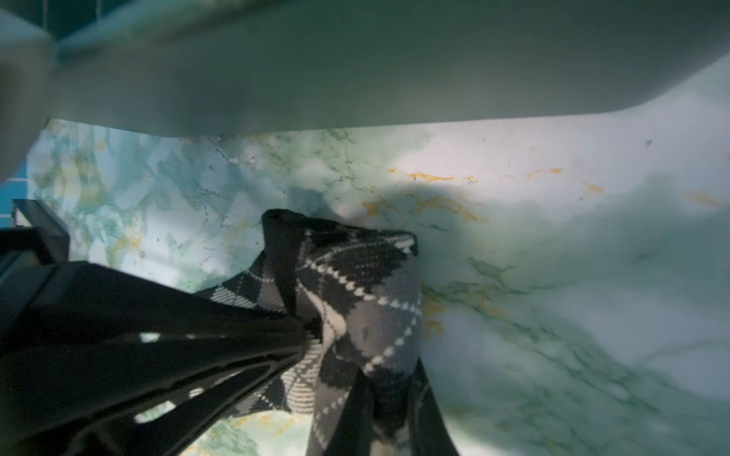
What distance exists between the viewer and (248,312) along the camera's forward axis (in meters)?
0.104

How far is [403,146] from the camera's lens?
11.0cm

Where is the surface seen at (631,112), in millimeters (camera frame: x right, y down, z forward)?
(75, -31, 77)

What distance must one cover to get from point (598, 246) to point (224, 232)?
0.194 m

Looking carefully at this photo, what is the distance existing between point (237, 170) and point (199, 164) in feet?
0.144

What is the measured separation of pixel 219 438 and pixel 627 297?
0.791 ft

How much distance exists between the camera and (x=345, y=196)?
124 mm

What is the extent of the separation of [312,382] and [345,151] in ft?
0.347

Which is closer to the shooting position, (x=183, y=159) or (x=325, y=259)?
(x=325, y=259)

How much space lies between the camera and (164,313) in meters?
0.087

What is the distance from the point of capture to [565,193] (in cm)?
8.5

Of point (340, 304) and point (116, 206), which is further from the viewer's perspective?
point (116, 206)

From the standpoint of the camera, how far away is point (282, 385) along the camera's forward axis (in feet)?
0.431

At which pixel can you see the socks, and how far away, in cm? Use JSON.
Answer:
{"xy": [355, 300], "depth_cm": 7.7}

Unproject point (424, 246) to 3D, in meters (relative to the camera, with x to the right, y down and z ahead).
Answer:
(0.017, 0.010, 0.107)

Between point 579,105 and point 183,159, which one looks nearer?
point 579,105

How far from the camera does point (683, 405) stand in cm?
7.4

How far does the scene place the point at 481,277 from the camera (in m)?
0.097
